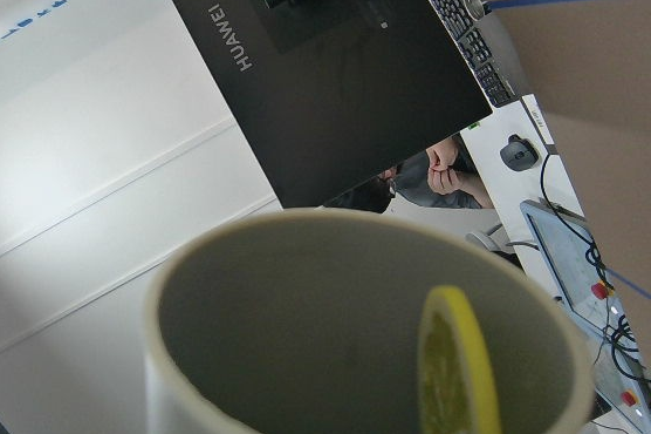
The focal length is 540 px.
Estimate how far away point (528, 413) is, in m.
0.105
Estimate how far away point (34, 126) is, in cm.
249.4
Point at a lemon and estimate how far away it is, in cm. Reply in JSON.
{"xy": [459, 411], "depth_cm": 11.1}
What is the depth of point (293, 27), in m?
0.758
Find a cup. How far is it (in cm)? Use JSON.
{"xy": [282, 317], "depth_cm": 14.5}
